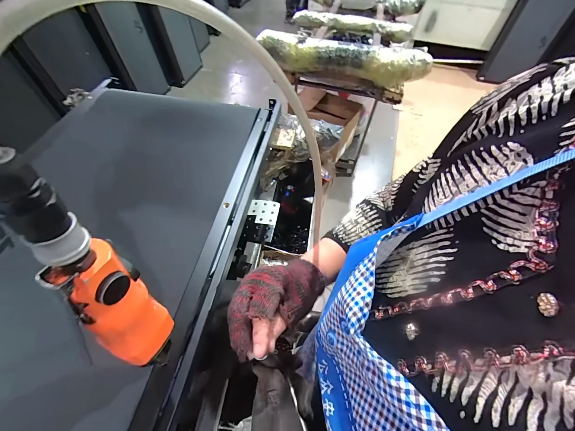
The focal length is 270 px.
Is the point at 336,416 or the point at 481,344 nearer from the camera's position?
the point at 481,344

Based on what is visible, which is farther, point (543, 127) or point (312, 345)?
point (312, 345)

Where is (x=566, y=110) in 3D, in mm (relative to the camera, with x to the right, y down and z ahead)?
(199, -75, 194)

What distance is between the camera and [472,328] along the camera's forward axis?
0.174m

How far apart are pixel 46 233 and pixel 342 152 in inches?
77.12

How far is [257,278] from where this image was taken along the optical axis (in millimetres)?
306

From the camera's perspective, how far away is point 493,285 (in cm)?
17.7

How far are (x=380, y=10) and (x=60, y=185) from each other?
230.2 centimetres

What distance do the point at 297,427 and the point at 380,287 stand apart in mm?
163

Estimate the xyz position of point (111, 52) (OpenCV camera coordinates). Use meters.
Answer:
(-1.343, -1.249, 2.075)

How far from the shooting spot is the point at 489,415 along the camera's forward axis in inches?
5.90

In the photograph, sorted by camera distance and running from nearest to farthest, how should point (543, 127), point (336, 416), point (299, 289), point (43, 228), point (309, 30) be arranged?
point (43, 228) → point (543, 127) → point (336, 416) → point (299, 289) → point (309, 30)

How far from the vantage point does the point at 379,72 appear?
1.349 m

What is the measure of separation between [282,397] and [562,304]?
24.4cm

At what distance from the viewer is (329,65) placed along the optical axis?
140.4 centimetres

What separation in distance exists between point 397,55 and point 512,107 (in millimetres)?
1309

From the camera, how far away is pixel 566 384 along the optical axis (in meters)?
0.129

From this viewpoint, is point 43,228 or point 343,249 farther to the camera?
point 343,249

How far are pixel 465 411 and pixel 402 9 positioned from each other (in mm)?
2519

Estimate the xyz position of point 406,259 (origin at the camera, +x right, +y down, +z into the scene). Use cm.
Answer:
(10.9, 4.1, 24.8)

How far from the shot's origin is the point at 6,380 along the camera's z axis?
1.039ft

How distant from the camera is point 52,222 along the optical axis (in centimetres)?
13.5

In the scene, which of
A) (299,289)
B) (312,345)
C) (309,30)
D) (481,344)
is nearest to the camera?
(481,344)
